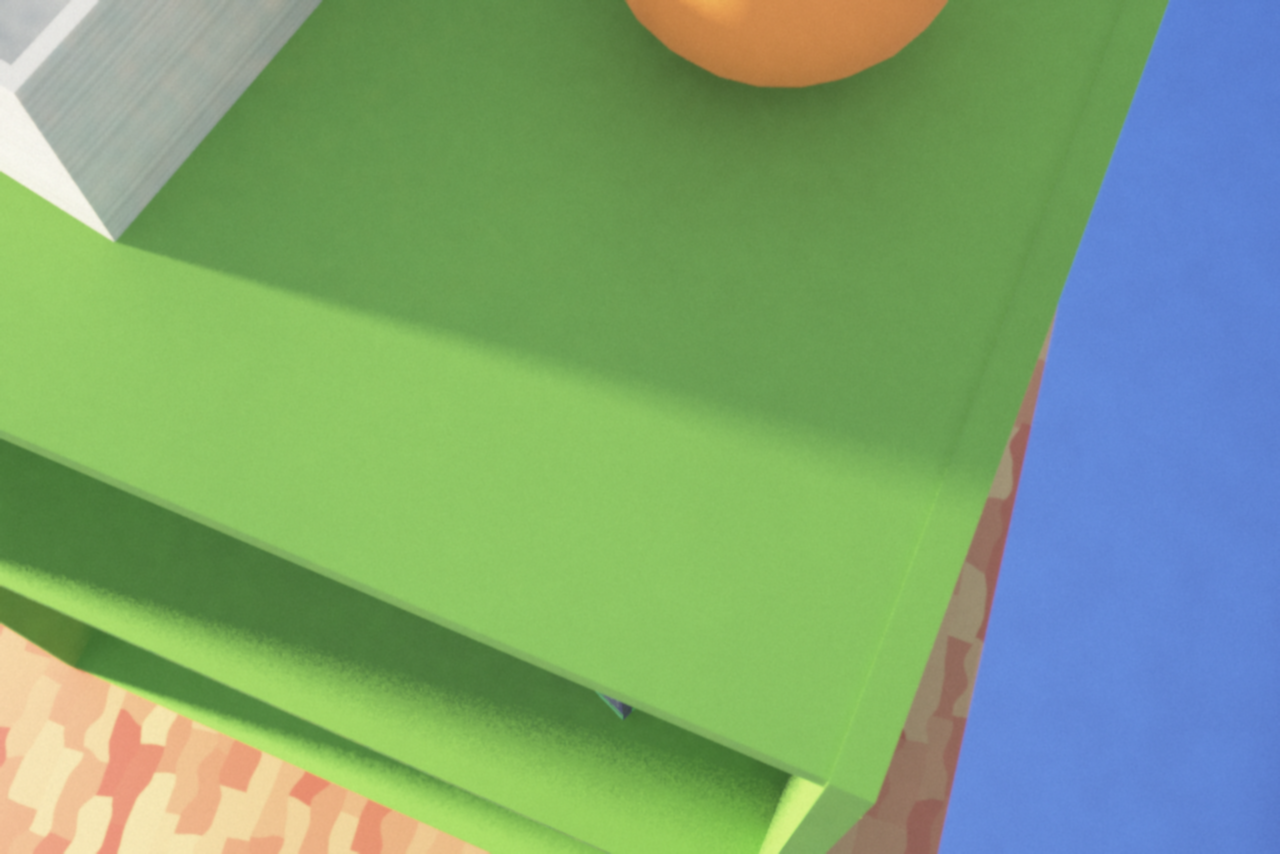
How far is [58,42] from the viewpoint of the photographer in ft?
0.727

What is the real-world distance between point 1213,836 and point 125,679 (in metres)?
1.067

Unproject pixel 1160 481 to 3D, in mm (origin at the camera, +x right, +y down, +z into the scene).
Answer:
(519, 54, 1571)

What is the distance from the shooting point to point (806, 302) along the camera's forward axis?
25.5 centimetres

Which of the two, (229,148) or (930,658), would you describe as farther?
(930,658)

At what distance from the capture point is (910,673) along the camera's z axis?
23.3 cm

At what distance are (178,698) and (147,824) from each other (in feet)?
0.195

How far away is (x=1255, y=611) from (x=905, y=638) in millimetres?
1411

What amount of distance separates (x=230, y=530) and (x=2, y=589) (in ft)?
1.551

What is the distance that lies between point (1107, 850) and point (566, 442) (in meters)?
1.333

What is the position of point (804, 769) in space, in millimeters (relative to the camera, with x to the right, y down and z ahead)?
(24, 50, 229)

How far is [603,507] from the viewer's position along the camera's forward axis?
0.243m

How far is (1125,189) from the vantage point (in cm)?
168.9

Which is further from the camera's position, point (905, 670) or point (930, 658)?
point (930, 658)

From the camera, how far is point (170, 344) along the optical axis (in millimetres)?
253

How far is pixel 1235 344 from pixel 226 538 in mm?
1344

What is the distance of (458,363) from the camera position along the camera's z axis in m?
0.252

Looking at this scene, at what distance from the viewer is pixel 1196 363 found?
1.617 metres

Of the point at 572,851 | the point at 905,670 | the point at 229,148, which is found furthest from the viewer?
the point at 572,851

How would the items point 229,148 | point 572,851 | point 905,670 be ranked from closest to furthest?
point 905,670 < point 229,148 < point 572,851

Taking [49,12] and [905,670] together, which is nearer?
[905,670]

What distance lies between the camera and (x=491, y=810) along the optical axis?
0.736 metres

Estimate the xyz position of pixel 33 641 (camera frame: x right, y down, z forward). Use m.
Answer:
(-0.274, 0.097, 0.712)
